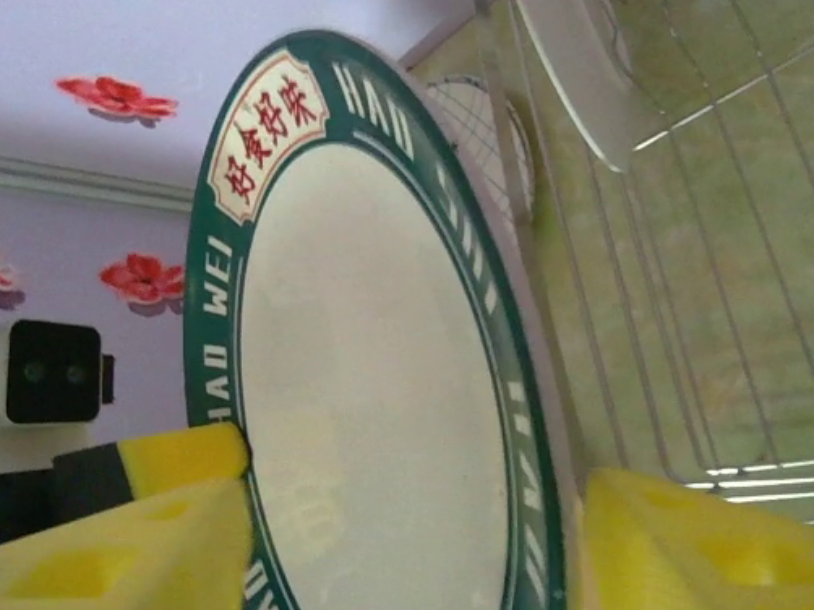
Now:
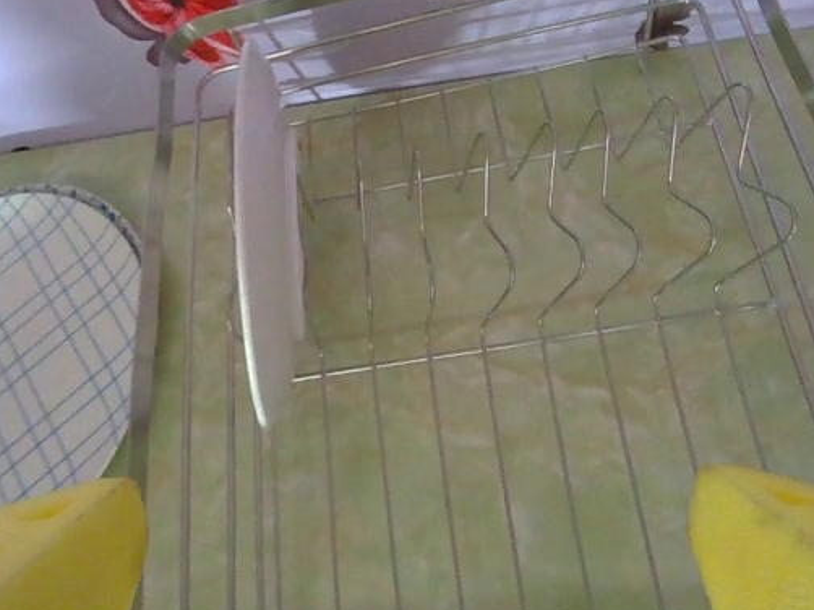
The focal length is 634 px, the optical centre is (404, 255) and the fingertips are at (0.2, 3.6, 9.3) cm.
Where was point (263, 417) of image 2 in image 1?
[610, 163]
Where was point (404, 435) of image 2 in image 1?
[770, 162]
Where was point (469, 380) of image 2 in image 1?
out of view
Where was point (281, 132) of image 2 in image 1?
out of view
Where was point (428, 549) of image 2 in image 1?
out of view
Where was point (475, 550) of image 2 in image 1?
out of view
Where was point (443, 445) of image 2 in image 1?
[808, 160]
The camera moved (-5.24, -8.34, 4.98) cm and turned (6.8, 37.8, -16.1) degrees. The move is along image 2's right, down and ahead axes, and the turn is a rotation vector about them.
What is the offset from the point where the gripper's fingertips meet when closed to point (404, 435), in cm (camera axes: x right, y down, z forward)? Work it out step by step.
Match in image 1: (770, 162)
Lens distortion: small
Without the rotation = (770, 162) rotated by (-6.8, -37.8, 16.1) degrees = (321, 282)
Parallax in y = 282 - 435 = -153 px
Pixels from centre = 282 - 255 = 27 px
Depth = (focal length × move down - pixels from centre × move ahead) / parallax = (634 × (-8.34) - 27 × 4.98) / (-153) = (-5287.56 - 134.46) / (-153) = -5422.02 / (-153) = 35.4 cm
Right of the camera = (x - centre x) × depth / focal length = (404 - 404) × 35.4 / 634 = 0.0 cm
Down from the camera = (y - centre y) × depth / focal length = (435 - 255) × 35.4 / 634 = 10.1 cm
From the fingertips = (right, down, depth) - fingertips = (0.0, 10.1, 35.4) - (0.2, 3.6, 9.3) = (-0.2, 6.5, 26.1) cm
Between the fingers? no
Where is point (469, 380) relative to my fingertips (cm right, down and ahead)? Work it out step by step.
Match in image 1: out of view, so can't triangulate
Estimated depth ≈ 35.8 cm
Right of the camera = (x - centre x) × depth / focal length = (469 - 404) × 35.8 / 634 = 3.7 cm
Down from the camera = (y - centre y) × depth / focal length = (380 - 255) × 35.8 / 634 = 7.1 cm
From the fingertips = (right, down, depth) - fingertips = (3.7, 7.1, 35.8) - (0.2, 3.6, 9.3) = (3.5, 3.5, 26.5) cm
Between the fingers? no
